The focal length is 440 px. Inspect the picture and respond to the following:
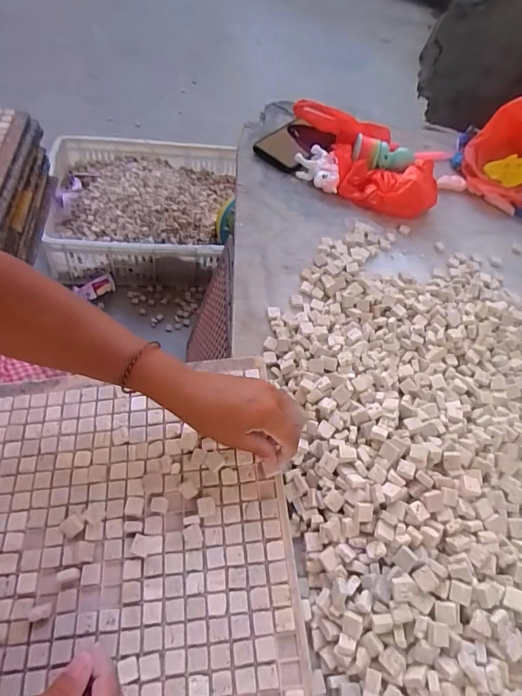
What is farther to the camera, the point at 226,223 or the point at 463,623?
the point at 226,223

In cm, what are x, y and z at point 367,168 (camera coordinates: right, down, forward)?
(17.5, -29.4, 72.6)

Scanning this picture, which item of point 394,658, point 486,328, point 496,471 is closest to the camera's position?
point 394,658

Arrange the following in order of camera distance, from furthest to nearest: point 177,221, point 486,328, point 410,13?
point 410,13 → point 177,221 → point 486,328

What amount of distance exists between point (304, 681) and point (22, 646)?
0.713 feet

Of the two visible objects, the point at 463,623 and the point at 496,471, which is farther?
the point at 496,471

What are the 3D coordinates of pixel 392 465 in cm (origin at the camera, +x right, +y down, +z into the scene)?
(12.4, 11.1, 42.0)

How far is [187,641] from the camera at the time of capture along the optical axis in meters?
0.344

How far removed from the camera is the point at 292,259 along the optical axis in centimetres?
62.3

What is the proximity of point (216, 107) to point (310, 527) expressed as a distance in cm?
159.7

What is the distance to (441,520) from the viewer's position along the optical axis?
15.30 inches

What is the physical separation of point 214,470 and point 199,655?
0.478ft

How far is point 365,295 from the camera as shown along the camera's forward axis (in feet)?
1.943

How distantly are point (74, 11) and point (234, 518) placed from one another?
187.3 cm

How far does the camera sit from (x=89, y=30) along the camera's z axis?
154.6 cm

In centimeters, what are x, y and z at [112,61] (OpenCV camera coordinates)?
(-52.2, -100.8, 156.0)

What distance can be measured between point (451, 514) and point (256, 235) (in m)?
0.434

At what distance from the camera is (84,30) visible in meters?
1.539

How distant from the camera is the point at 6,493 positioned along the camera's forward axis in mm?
408

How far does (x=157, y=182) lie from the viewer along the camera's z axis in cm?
116.8

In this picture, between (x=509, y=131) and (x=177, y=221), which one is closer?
(x=509, y=131)

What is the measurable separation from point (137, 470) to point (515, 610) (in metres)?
0.341

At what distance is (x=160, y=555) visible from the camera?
1.242ft
